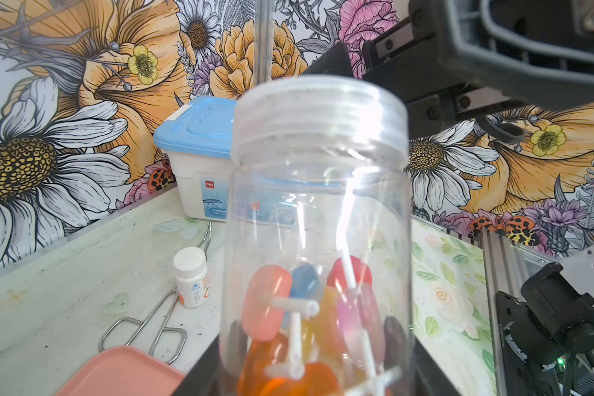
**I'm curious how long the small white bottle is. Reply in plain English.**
It's 0.088 metres long.

